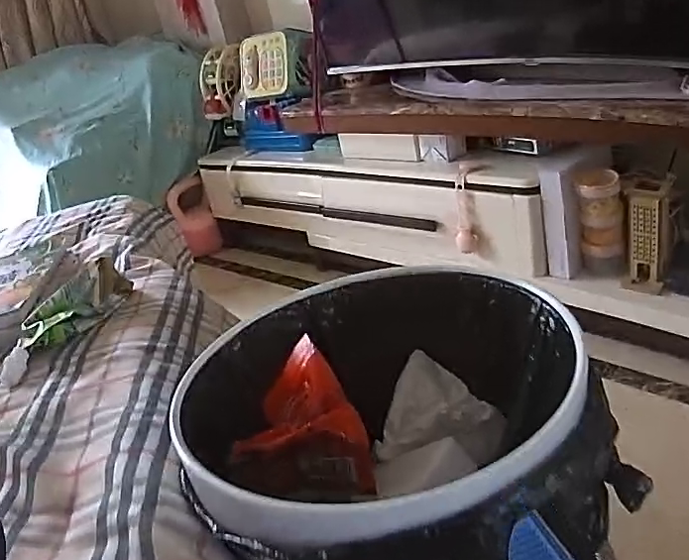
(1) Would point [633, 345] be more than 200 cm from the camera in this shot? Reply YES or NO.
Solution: NO.
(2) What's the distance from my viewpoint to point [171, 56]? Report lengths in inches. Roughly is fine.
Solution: Roughly 76 in.
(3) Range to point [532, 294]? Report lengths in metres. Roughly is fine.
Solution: Roughly 0.32 m.
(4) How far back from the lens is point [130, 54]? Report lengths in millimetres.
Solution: Roughly 2001 mm.
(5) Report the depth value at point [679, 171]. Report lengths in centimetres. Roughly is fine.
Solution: Roughly 116 cm.
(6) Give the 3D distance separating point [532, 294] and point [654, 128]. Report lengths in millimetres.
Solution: Roughly 770 mm.
